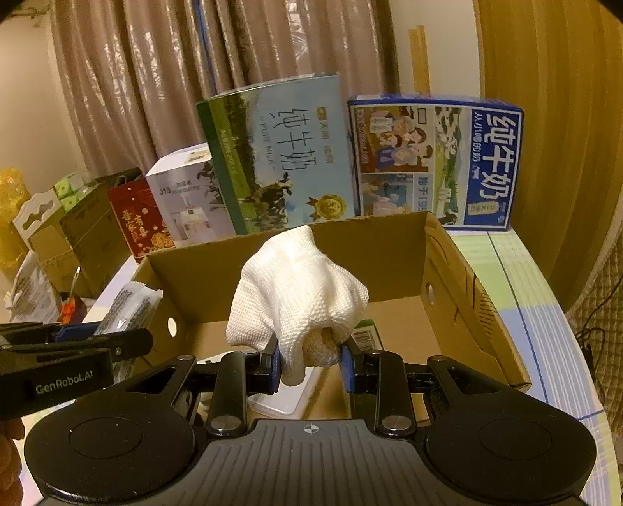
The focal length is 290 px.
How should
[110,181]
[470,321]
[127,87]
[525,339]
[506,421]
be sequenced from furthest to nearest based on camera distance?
[110,181]
[127,87]
[525,339]
[470,321]
[506,421]

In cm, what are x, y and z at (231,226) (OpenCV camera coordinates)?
(-12.8, -6.8, 45.3)

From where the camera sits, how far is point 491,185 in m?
0.383

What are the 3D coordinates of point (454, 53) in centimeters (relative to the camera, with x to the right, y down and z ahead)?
(29.9, -45.0, 42.7)

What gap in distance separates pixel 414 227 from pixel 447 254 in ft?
0.180

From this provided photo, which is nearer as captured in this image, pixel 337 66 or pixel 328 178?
pixel 328 178

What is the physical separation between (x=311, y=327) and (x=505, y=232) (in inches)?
18.77

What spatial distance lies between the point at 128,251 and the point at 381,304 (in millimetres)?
1178

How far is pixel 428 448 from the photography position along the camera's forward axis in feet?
0.154

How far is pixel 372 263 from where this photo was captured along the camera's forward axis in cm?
31.3

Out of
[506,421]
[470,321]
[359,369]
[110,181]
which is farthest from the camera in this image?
[110,181]

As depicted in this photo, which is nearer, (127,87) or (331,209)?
(331,209)

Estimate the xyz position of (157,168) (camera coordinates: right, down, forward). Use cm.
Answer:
(-25.2, -16.5, 40.9)

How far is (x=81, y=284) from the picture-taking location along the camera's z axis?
842 mm

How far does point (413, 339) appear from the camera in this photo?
307 millimetres

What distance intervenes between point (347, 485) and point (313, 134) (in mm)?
380

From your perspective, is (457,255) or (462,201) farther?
(462,201)

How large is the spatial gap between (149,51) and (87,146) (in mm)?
675

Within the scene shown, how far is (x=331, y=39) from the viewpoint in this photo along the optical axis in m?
0.934

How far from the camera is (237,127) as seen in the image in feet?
1.146

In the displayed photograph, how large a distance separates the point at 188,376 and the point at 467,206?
18.45 inches

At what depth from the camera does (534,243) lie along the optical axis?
0.540 meters

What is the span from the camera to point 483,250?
401 mm
